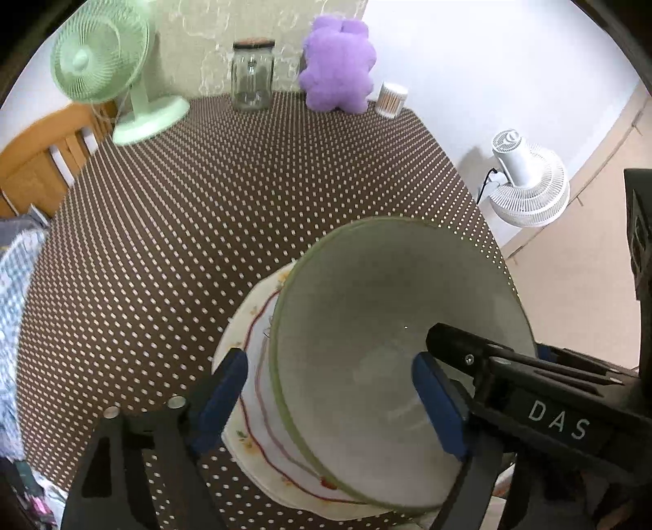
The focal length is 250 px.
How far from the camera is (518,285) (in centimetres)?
103.9

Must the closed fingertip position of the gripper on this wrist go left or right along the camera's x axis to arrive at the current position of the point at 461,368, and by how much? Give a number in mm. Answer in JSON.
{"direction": "right", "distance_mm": 61}

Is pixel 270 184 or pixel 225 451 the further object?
pixel 270 184

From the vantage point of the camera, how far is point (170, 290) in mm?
202

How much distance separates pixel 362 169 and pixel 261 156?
5.54 inches

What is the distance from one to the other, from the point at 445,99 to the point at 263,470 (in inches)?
29.94

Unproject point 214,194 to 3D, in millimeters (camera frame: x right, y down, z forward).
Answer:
(-134, -105, 259)

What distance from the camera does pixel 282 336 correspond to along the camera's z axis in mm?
78

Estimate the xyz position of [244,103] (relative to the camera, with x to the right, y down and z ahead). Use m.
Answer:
(-0.146, -0.313, 0.336)

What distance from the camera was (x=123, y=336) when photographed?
172mm

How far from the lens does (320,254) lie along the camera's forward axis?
0.316 feet

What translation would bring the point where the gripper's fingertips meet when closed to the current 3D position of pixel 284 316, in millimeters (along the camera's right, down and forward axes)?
(-14, -24, -50)

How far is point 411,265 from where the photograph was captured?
118 millimetres

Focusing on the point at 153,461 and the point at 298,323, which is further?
the point at 153,461

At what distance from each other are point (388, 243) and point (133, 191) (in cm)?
33.6

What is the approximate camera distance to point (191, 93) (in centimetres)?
36.9

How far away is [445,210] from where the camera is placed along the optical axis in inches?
12.49

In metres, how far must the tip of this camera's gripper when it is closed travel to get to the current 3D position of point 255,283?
0.117

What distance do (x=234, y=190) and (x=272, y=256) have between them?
106 millimetres

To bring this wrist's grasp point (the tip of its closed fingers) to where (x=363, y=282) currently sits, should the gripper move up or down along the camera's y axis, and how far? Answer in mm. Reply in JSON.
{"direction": "up", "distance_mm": 35}

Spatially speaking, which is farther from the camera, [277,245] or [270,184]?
[270,184]

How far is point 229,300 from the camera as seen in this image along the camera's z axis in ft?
0.689

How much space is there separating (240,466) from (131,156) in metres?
0.443

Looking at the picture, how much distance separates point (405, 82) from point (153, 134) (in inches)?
21.45

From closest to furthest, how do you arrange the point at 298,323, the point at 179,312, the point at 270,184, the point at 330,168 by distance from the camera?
the point at 298,323
the point at 179,312
the point at 270,184
the point at 330,168

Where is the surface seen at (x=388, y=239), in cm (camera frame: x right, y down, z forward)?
(2.8, -2.0, 11.2)

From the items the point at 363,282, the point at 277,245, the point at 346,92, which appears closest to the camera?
the point at 363,282
